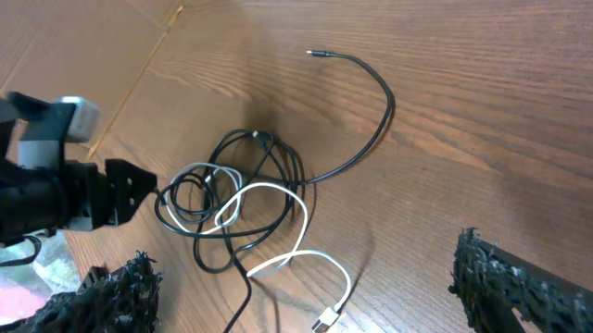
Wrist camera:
Q1. What does the arm have to do, in the gripper's frame, to bring its fingertips to the small plug near (328, 317)?
A1. The move is 32 millimeters to the right, 178 millimeters down and 126 millimeters forward.

